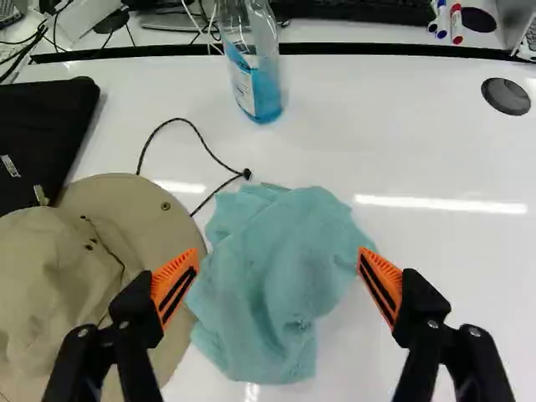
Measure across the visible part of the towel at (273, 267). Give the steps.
Actual span ≈ 23.3 cm
Opposite edges: (222, 371), (313, 187)
Span in pixels = √((313 − 222)² + (371 − 187)²) = 205 px
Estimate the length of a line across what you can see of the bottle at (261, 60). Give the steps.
Actual span ≈ 6.6 cm
Opposite edges: (228, 62), (279, 59)
Span in pixels = √((279 − 228)² + (62 − 59)²) = 51 px
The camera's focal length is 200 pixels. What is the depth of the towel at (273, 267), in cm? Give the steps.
Depth = focal length × actual span / span in pixels = 200 × 23.3 / 205 = 22.7 cm
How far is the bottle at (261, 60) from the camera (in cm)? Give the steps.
Depth = focal length × actual span / span in pixels = 200 × 6.6 / 51 = 25.9 cm
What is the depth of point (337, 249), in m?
0.233
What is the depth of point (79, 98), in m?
0.309
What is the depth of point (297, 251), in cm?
22.4
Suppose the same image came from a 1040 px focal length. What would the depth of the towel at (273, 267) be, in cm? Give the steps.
Depth = focal length × actual span / span in pixels = 1040 × 23.3 / 205 = 118.2 cm
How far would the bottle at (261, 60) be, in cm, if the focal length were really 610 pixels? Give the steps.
Depth = focal length × actual span / span in pixels = 610 × 6.6 / 51 = 78.9 cm
